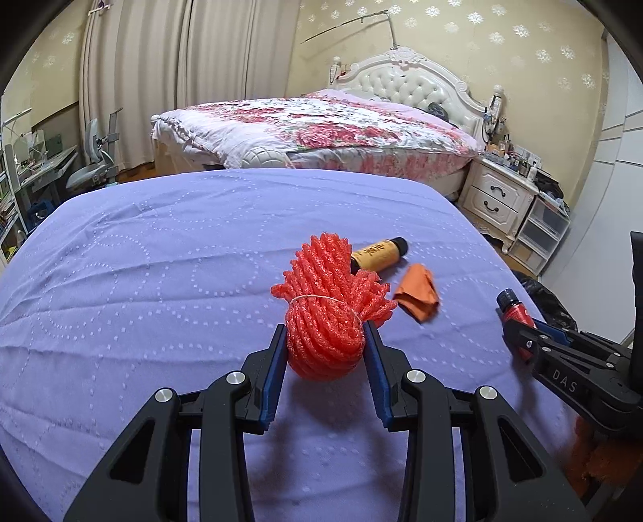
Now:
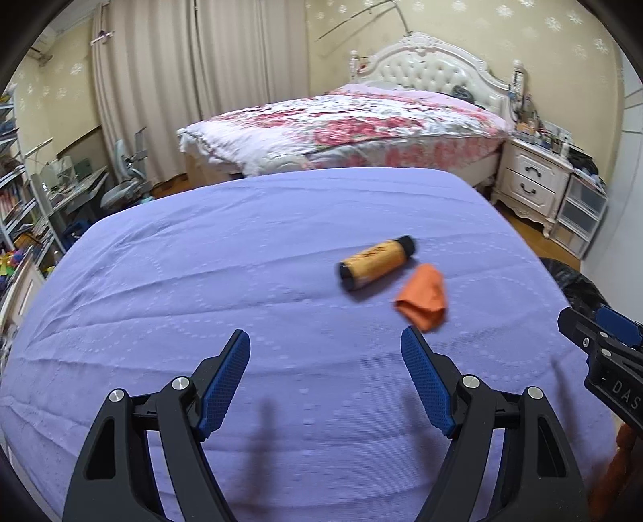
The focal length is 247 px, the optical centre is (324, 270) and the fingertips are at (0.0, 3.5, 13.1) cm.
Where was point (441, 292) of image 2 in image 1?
[434, 289]
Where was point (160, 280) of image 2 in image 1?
[148, 263]
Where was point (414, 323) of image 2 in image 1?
[412, 314]
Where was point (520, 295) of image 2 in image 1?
[496, 296]
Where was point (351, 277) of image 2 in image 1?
[358, 270]
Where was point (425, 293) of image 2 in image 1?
[422, 288]
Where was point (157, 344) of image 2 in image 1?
[151, 331]
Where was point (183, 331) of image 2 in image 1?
[180, 318]
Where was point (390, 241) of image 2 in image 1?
[387, 241]
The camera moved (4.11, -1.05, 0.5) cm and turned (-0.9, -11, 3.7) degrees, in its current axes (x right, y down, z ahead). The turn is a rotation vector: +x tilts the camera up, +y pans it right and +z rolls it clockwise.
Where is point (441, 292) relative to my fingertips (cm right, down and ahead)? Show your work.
In image 1: (434, 289)
Lens distortion: small
With the camera's turn undone = (434, 289) rotated by (0.9, 11, -3.7) degrees = (498, 277)
Disparity in x = 498 - 441 = 57 px
Pixels from centre = 498 - 324 = 174 px
Depth = (focal length × move right - pixels from centre × move ahead) / disparity = (247 × 4.11 - 174 × 0.5) / 57 = (1015.17 - 87) / 57 = 928.17 / 57 = 16.3 cm
Right of the camera ≈ 8.4 cm
Down from the camera ≈ 1.7 cm
From the fingertips = (right, down, depth) - fingertips = (8.4, 1.7, 16.3) - (0.0, 3.5, 13.1) = (8.4, -1.8, 3.2) cm
Between the fingers? no
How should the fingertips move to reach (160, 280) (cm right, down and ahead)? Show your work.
In image 1: (148, 263)
Lens distortion: large, but it has little effect on this depth
With the camera's turn undone = (148, 263) rotated by (0.9, 11, -3.7) degrees = (211, 269)
Disparity in x = 211 - 160 = 51 px
Pixels from centre = 211 - 324 = -113 px
Depth = (focal length × move right - pixels from centre × move ahead) / disparity = (247 × 4.11 - (-113) × 0.5) / 51 = (1015.17 - (-56.5)) / 51 = 1071.67 / 51 = 21.0 cm
Right of the camera ≈ -16.6 cm
Down from the camera ≈ 1.1 cm
From the fingertips = (right, down, depth) - fingertips = (-16.6, 1.1, 21.0) - (0.0, 3.5, 13.1) = (-16.6, -2.4, 7.9) cm
Between the fingers? no
